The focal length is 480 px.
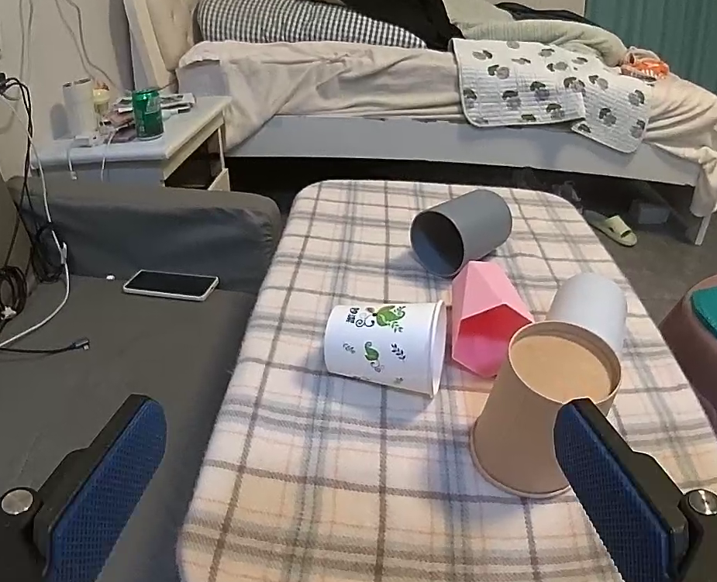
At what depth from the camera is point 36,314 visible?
0.702m

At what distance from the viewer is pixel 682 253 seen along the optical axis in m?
1.533

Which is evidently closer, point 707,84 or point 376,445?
point 376,445

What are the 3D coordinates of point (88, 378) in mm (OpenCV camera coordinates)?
(-387, 130, 601)

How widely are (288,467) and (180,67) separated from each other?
1.427 m

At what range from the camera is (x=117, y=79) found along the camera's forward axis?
4.141 ft

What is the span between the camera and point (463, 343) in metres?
0.356

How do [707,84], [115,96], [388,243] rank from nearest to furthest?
1. [388,243]
2. [115,96]
3. [707,84]

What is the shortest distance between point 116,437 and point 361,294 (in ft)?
1.238

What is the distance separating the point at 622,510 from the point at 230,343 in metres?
0.659

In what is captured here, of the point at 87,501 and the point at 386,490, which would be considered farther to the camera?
the point at 386,490

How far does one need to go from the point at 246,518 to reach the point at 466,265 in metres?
0.309

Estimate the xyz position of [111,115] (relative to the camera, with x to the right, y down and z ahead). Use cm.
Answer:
(-65.6, -45.5, 107.9)

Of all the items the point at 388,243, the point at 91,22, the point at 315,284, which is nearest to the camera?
the point at 315,284

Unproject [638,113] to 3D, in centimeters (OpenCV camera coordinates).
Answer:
(91.8, -56.8, 128.7)

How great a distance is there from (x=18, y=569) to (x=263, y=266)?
2.480ft

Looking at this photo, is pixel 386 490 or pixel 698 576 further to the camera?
pixel 386 490

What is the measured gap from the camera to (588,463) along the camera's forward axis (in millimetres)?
87

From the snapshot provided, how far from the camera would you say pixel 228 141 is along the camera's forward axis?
1409mm

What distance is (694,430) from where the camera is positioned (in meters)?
0.306

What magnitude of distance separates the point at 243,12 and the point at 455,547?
166.6 cm

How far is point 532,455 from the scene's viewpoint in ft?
0.850

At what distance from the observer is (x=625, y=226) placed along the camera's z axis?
1557 millimetres
